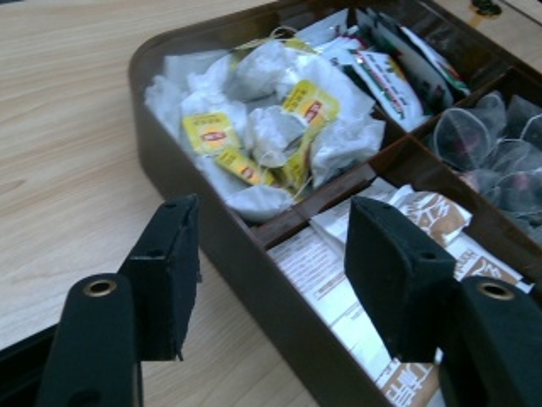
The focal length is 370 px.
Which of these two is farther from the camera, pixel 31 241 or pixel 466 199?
pixel 466 199

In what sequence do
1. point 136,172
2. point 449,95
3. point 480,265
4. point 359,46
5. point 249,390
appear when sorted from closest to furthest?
point 249,390 → point 480,265 → point 136,172 → point 449,95 → point 359,46

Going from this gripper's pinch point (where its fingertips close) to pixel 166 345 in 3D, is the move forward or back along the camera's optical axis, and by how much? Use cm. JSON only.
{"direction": "back", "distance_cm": 3.8}

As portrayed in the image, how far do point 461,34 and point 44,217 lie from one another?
0.326 metres

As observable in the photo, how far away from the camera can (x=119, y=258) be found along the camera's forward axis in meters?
0.195

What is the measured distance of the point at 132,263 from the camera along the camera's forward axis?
71 mm

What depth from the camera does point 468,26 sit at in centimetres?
29.6

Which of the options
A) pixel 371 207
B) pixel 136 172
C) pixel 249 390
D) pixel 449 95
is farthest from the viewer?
pixel 449 95

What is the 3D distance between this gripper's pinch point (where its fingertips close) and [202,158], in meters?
0.083

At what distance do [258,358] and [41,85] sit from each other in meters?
0.233

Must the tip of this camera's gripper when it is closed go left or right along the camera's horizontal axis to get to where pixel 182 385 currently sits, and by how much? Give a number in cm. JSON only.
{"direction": "left", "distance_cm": 4.2}

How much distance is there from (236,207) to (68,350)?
121 mm

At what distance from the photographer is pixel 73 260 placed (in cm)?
18.8

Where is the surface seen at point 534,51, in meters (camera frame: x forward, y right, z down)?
(0.439, 0.293, -0.170)

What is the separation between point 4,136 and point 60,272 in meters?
0.104

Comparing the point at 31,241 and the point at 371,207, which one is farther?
the point at 31,241

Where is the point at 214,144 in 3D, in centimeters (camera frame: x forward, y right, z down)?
(20.6, -3.3, -3.3)

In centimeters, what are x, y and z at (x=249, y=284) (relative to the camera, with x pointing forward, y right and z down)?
(17.5, -1.1, 3.8)

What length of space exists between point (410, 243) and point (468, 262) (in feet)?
0.485

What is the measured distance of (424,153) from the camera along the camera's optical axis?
0.223 m

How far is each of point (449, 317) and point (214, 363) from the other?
134 mm

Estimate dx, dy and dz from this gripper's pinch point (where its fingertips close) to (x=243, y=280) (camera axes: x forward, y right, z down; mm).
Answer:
(68, -14, 32)

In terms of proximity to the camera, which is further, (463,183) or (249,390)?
(463,183)

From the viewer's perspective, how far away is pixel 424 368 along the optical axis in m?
0.184

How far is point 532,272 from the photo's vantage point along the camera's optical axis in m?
0.208

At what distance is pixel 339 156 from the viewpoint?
20.4 cm

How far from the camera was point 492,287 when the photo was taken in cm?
7.2
